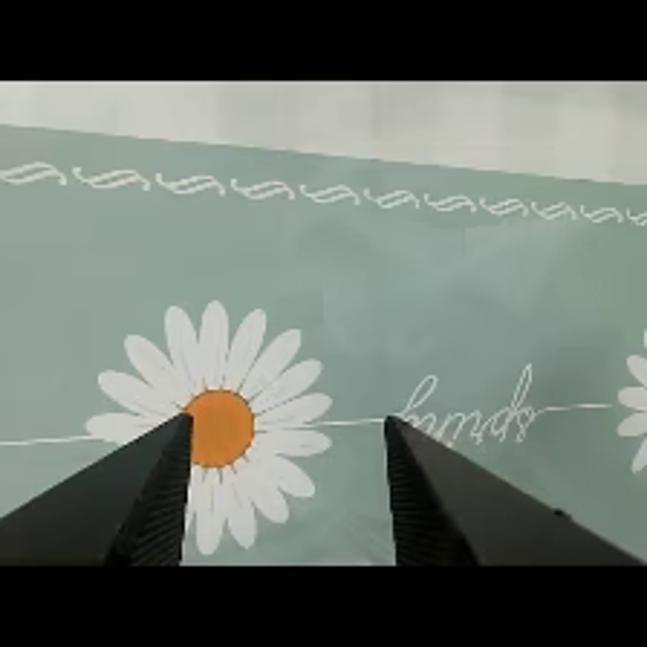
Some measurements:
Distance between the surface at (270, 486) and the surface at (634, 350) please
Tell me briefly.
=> My estimate is 24.3 cm.
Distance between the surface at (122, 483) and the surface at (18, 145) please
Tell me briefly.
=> My estimate is 23.5 cm.
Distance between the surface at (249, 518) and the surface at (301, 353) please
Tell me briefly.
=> My estimate is 8.4 cm.
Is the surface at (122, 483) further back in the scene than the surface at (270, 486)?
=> No
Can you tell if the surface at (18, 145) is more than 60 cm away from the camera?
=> No
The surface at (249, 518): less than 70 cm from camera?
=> Yes
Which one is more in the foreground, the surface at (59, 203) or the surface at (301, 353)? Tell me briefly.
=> the surface at (59, 203)
